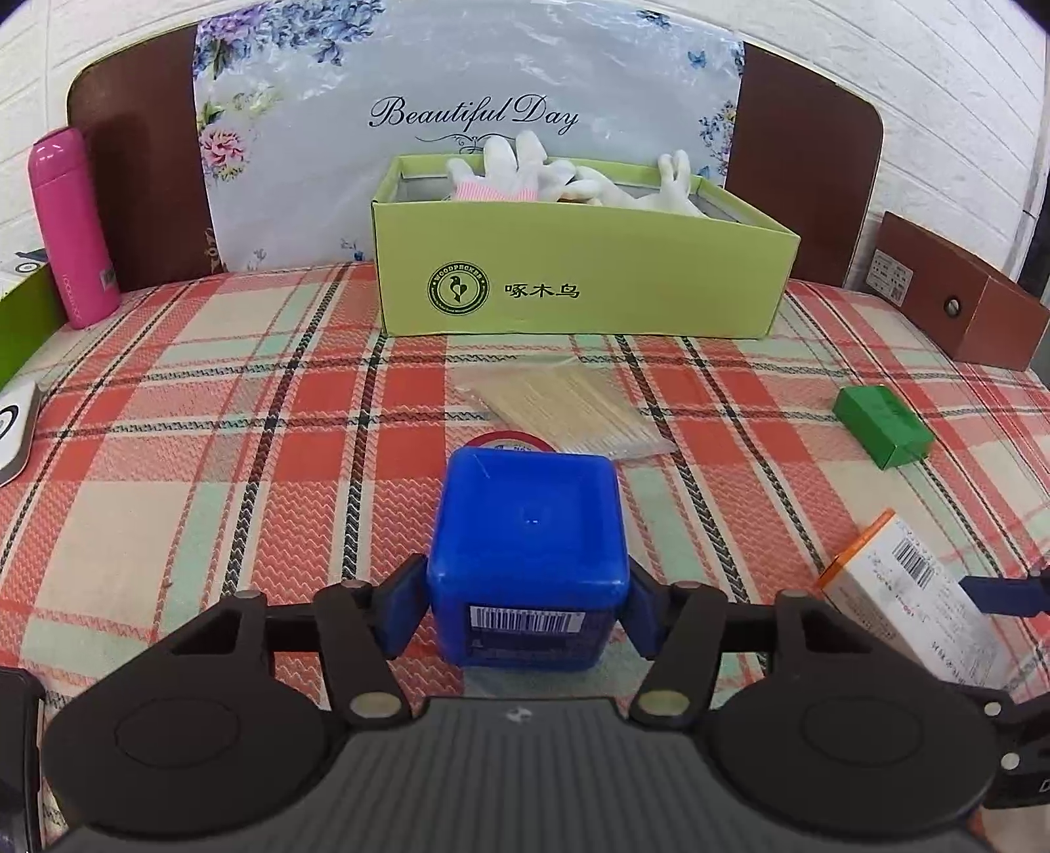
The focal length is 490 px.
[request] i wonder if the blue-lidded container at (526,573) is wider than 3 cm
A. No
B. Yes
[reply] B. Yes
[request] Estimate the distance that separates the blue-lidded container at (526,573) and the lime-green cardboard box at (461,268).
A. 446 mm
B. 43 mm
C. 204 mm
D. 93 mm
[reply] C. 204 mm
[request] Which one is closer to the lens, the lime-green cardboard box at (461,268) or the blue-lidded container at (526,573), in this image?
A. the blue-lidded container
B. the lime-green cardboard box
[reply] A. the blue-lidded container
